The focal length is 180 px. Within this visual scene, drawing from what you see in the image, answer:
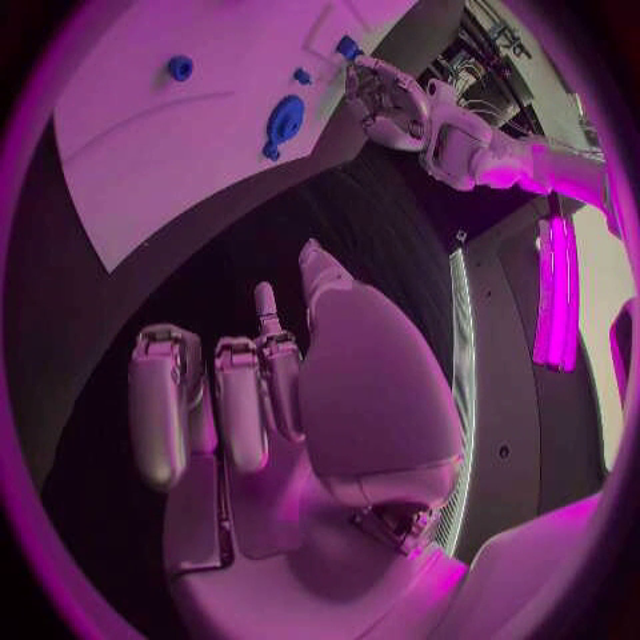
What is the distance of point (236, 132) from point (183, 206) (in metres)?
0.086

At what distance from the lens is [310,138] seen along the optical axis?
27.6 centimetres

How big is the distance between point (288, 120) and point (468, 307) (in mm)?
2393

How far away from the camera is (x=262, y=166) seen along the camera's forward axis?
229mm

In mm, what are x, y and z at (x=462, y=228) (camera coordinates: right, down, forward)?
(2140, -1060, 1999)

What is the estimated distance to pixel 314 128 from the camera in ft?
0.849

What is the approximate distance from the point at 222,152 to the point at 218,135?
0.077 ft

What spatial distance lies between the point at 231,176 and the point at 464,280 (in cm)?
270.3

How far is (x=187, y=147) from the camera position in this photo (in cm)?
10.5

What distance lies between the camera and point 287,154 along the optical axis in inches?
10.36

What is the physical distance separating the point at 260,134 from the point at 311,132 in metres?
0.143

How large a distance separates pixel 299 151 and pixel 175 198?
0.246m

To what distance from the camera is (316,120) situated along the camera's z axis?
243 mm

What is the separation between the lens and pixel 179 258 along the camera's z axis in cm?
21.4

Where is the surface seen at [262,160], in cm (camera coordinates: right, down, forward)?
(-8.0, -18.7, 21.9)

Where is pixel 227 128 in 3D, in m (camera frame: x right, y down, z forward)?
(-0.088, -0.151, 0.127)

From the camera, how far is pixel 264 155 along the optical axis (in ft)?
0.682

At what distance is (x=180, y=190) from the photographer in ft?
0.437
